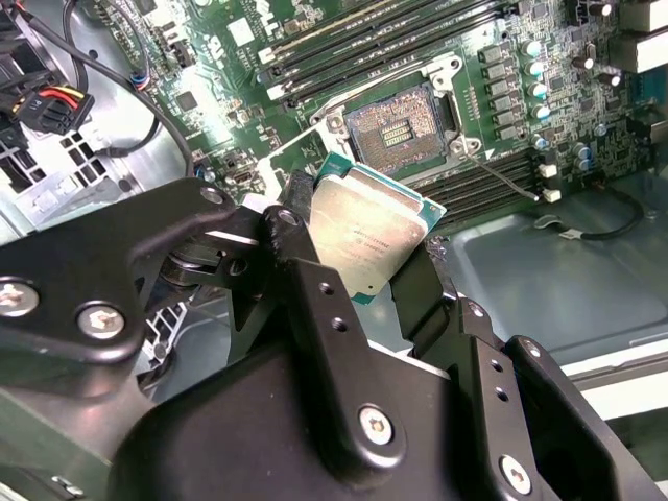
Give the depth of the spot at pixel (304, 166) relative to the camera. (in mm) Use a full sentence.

The camera is separated from the spot at pixel (304, 166) by 294 mm.

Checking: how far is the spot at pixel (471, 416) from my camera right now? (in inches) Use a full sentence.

From the viewpoint of this photo, the spot at pixel (471, 416) is 3.1 in away.

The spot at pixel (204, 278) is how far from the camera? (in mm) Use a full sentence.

The spot at pixel (204, 278) is at a depth of 109 mm.

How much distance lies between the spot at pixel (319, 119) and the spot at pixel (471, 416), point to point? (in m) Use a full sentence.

The estimated distance from the spot at pixel (471, 416) to the spot at pixel (319, 119) is 0.231 m.

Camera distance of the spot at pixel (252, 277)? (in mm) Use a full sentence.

The range from the camera to the spot at pixel (252, 277) is 112 mm.

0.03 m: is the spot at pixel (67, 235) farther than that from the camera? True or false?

True

